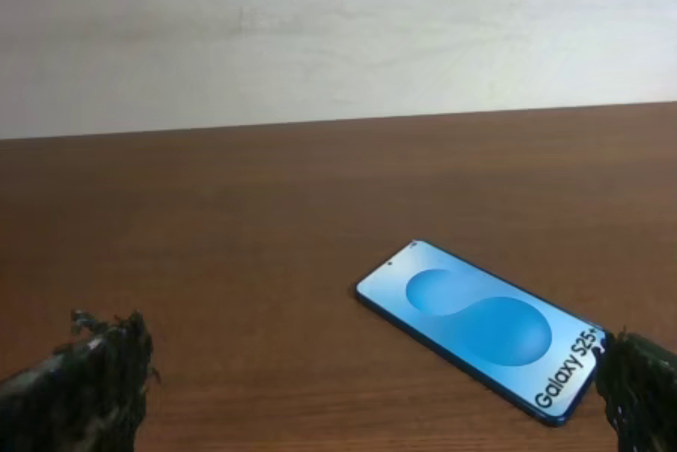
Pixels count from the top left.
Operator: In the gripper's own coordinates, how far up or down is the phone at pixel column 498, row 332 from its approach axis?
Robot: down 14.7 cm
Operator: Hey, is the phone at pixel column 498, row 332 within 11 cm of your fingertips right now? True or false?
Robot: false
